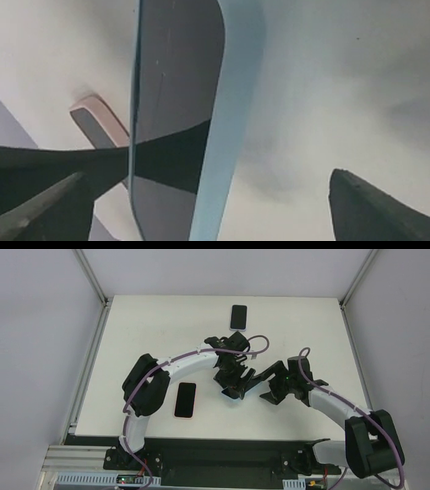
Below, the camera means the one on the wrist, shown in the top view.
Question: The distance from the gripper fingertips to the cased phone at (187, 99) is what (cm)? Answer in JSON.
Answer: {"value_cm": 2.8}

